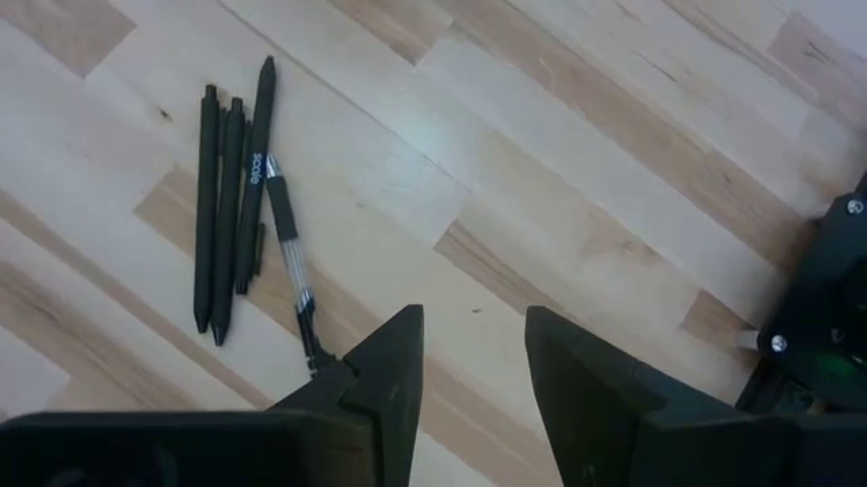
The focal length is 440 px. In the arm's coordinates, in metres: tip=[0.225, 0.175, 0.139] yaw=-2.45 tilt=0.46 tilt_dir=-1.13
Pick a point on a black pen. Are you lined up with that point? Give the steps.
Black pen: pixel (248, 229)
Spot straight below the gripper: (420, 299)
Error right in the image ≈ -0.101 m
Error up in the image ≈ 0.042 m
Image right, in the arm's axes = (cos(yaw), sin(yaw)) = (cos(-2.45), sin(-2.45)) = (-0.770, -0.638)
Image up, in the arm's axes = (-sin(yaw), cos(yaw)) = (0.638, -0.770)
Move = error right · image right + error up · image up = -0.101 · (-0.770, -0.638) + 0.042 · (0.638, -0.770) = (0.105, 0.032) m
Goal = tip + move = (0.225, 0.175) + (0.105, 0.032) = (0.330, 0.207) m
Length of the move = √(0.105² + 0.032²) = 0.110 m
Lined up (within 0.02 m)? 0.110 ≥ 0.02, so no
